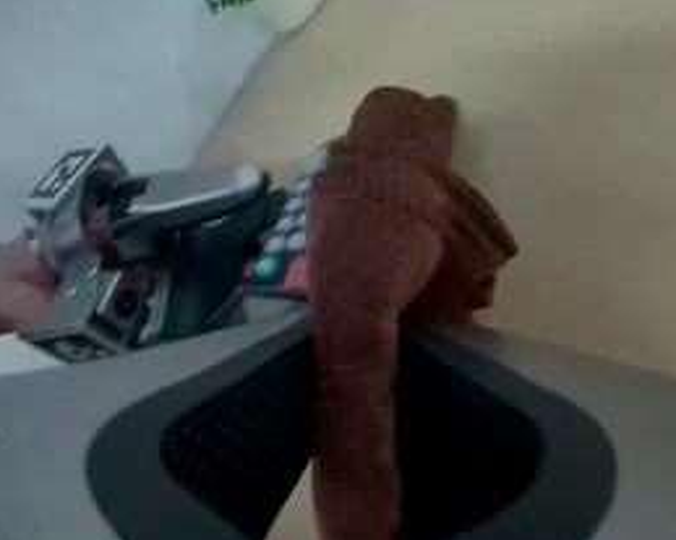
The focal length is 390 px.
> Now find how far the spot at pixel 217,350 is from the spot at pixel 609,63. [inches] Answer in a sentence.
The direct distance between the spot at pixel 609,63 and the spot at pixel 217,350 works out to 7.0 inches.
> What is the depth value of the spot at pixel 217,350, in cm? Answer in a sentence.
The spot at pixel 217,350 has a depth from the camera of 9.4 centimetres.
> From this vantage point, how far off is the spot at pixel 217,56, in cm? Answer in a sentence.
From the lens, the spot at pixel 217,56 is about 53.4 centimetres away.
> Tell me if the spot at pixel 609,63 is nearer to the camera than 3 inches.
No.
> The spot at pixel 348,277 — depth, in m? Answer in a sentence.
From the viewpoint of this photo, the spot at pixel 348,277 is 0.104 metres away.
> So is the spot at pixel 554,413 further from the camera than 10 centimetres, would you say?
No.
